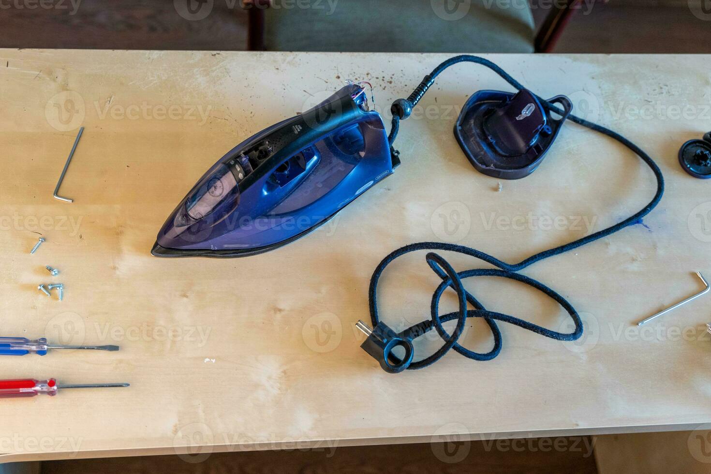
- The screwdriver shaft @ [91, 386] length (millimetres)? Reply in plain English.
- The physical length of the screwdriver shaft @ [91, 386] comes to roughly 76 mm.
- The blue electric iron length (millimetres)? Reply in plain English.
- The physical length of the blue electric iron comes to roughly 284 mm.
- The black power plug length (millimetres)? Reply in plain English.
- The physical length of the black power plug comes to roughly 72 mm.
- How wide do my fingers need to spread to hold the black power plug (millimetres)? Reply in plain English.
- To grasp the black power plug, the gripper must open about 36 mm.
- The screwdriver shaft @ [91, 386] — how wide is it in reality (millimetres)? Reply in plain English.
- A grasp on the screwdriver shaft @ [91, 386] requires a jaw opening of about 4 mm.
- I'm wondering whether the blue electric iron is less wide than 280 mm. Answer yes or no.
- yes
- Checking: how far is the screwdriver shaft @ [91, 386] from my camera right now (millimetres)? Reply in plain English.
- Relative to the camera, the screwdriver shaft @ [91, 386] sits at a depth of 647 mm.
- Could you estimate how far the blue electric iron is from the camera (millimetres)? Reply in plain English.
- The range from the camera to the blue electric iron is 686 mm.
